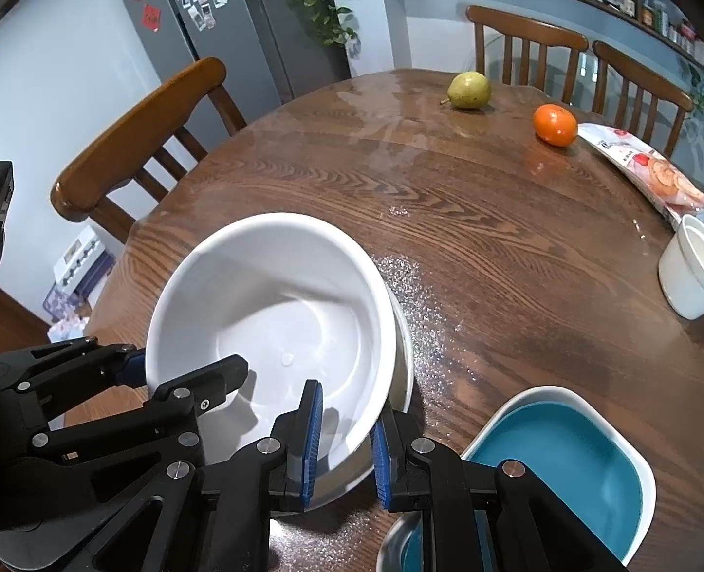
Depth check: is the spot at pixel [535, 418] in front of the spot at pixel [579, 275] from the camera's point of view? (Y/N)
Y
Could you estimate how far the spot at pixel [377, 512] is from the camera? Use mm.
129 mm
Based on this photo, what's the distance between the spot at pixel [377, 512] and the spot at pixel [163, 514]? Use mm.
127 mm
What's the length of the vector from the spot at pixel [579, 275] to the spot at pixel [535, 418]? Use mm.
132 mm
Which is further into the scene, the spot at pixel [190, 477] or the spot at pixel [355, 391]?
the spot at pixel [355, 391]
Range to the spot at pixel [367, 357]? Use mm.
129 mm
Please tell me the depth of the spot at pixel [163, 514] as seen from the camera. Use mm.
41 mm
